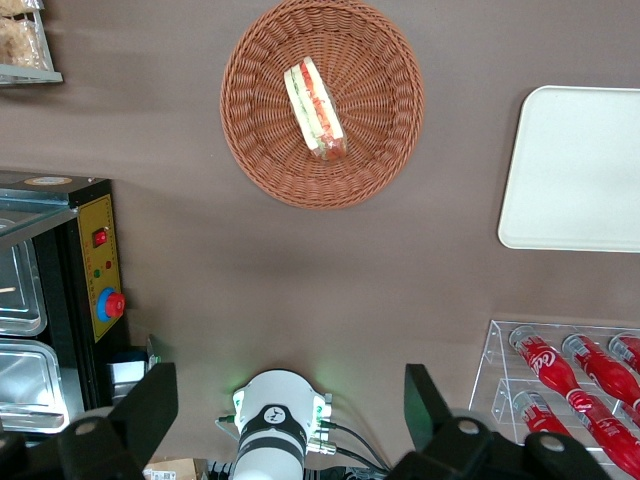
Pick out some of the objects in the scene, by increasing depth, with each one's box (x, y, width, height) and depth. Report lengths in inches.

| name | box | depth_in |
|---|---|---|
| wrapped sandwich | [284, 57, 63, 103] | 19.6 |
| red soda bottle | [577, 396, 63, 84] | 20.7 |
| gray metal rack | [0, 11, 63, 75] | 21.0 |
| brown wicker basket | [221, 0, 203, 209] | 22.6 |
| black yellow oven | [0, 171, 129, 269] | 22.9 |
| silver metal tray | [0, 240, 47, 97] | 23.8 |
| red soda bottle | [562, 334, 78, 77] | 24.9 |
| red soda bottle | [509, 326, 82, 86] | 25.0 |
| white rectangular tray | [498, 86, 142, 166] | 25.2 |
| red soda bottle | [512, 391, 59, 45] | 25.9 |
| silver metal tray | [0, 340, 69, 94] | 26.4 |
| clear plastic bin | [469, 321, 171, 159] | 30.6 |

